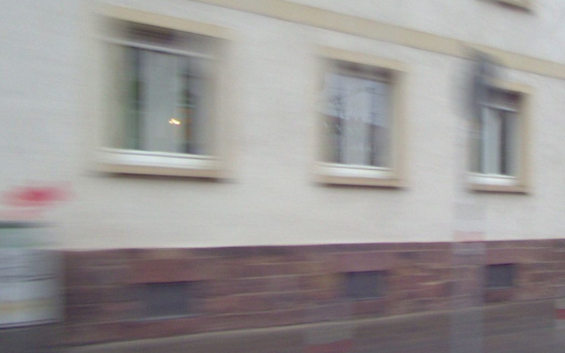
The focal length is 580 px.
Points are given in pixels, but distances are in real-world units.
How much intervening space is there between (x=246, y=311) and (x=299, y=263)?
35.7 inches

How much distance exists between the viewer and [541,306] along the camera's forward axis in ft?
28.7

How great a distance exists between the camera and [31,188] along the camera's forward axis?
6398 millimetres

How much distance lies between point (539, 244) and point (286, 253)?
4.78 m

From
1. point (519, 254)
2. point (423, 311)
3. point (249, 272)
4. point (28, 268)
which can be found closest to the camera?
point (28, 268)

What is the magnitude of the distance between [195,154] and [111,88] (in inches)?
46.4

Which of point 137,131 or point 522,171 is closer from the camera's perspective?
point 137,131

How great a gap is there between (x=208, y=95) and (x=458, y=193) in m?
4.07

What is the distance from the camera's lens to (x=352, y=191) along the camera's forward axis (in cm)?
801

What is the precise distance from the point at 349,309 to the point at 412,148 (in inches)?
97.3

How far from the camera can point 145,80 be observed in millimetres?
7411

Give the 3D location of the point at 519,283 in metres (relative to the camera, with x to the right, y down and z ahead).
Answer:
(3.94, 1.70, 9.20)

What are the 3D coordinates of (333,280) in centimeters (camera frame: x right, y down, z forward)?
(69, 133, 772)

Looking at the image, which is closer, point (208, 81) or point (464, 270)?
point (208, 81)

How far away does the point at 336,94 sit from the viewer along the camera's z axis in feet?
28.0

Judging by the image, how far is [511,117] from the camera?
9.83m

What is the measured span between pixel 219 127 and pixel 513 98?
17.3 ft

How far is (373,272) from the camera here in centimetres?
805

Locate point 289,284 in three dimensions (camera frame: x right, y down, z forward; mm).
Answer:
(97, 1338, 7448)

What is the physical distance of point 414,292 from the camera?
27.1ft

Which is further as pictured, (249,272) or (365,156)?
(365,156)

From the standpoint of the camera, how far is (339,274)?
7.77m

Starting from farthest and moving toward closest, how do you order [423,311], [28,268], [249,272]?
[423,311]
[249,272]
[28,268]
